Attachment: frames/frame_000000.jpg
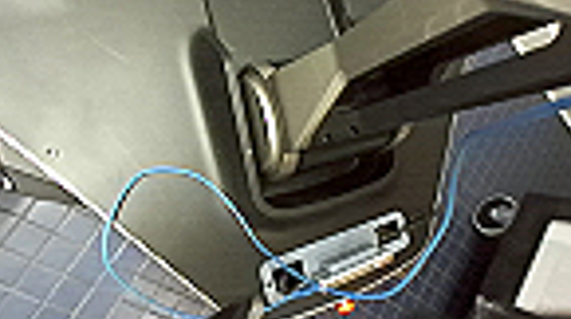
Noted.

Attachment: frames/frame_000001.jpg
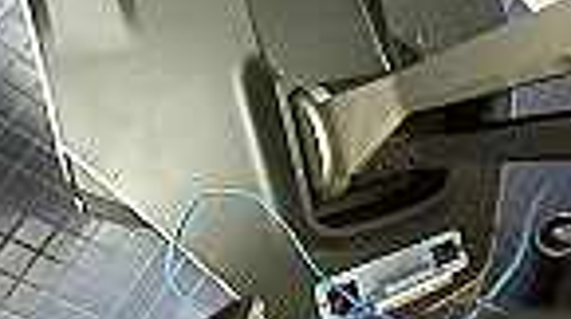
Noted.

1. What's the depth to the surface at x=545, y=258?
998 mm.
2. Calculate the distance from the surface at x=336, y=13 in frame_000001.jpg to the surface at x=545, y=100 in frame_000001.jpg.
854 mm.
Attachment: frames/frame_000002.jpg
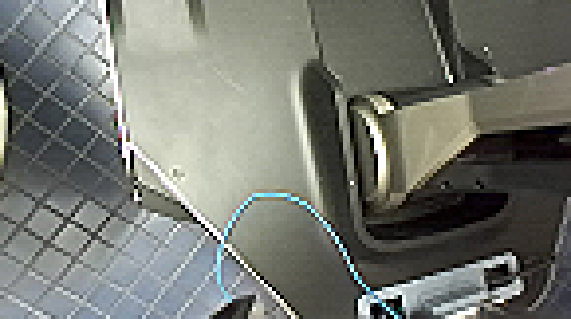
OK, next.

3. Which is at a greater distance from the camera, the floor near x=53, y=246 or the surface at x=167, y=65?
The floor near x=53, y=246.
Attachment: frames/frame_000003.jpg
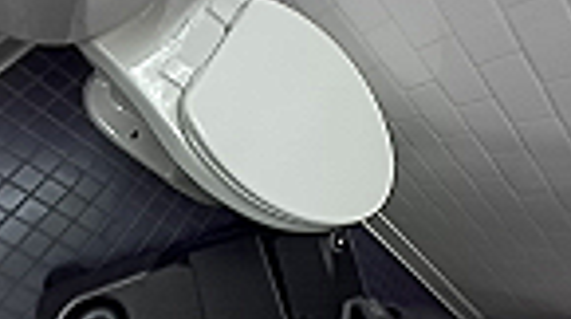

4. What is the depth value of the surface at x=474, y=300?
1472 mm.
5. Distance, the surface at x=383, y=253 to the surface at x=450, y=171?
606 mm.
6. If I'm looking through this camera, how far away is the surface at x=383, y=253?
1378 mm.
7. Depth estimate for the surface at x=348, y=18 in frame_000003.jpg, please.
678 mm.
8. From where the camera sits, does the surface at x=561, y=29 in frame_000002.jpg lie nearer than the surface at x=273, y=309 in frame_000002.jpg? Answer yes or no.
Yes.
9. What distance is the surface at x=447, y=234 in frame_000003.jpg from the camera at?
1144 mm.
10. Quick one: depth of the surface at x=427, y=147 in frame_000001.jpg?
251 mm.
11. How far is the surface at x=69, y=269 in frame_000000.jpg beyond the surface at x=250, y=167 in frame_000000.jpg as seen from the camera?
246 mm.
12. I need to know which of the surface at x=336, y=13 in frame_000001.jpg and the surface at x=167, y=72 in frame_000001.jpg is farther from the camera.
The surface at x=336, y=13 in frame_000001.jpg.
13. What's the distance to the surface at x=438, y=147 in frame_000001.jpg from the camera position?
242 mm.
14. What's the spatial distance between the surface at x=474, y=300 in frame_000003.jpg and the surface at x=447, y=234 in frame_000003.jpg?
568 mm.
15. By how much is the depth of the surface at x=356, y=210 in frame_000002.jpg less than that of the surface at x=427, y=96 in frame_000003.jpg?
362 mm.
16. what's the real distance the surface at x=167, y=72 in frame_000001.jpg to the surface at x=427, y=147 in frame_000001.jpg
284 mm.
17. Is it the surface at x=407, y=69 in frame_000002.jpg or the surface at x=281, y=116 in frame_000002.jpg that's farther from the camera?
The surface at x=407, y=69 in frame_000002.jpg.
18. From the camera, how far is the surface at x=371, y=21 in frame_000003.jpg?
658 mm.
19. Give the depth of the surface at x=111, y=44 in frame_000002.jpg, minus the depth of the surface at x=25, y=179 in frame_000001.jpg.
-244 mm.
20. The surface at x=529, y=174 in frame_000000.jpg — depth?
1231 mm.
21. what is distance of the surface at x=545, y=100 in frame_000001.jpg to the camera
1008 mm.
